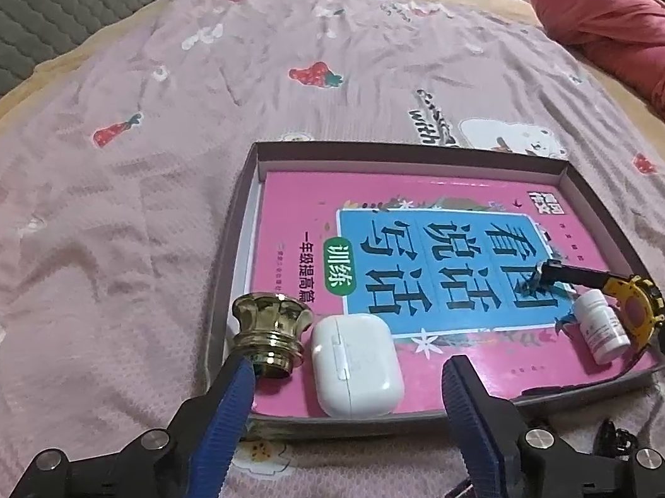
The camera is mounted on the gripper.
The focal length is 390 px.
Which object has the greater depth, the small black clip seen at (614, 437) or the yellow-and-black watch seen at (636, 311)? The yellow-and-black watch
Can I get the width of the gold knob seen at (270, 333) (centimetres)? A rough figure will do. Approx. 3cm
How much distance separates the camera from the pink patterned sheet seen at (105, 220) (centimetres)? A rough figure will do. Approx. 25cm
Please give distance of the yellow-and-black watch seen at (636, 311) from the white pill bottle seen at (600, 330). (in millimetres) Approx. 46mm
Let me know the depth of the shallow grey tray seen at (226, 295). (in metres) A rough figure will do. Approx. 0.21m
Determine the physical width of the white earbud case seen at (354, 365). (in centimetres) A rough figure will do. Approx. 4cm
